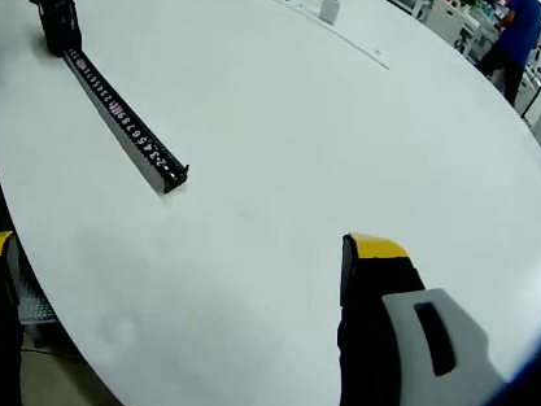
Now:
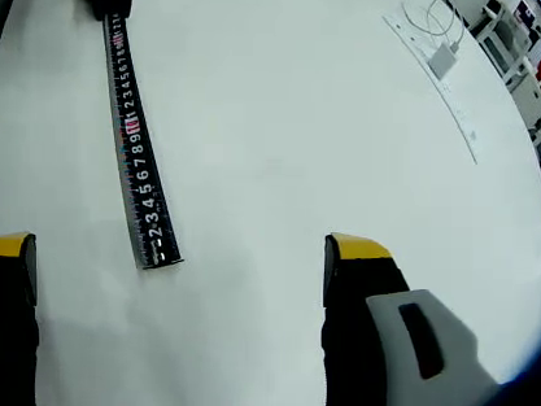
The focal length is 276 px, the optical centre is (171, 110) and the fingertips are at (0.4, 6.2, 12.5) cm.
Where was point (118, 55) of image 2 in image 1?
[86, 73]
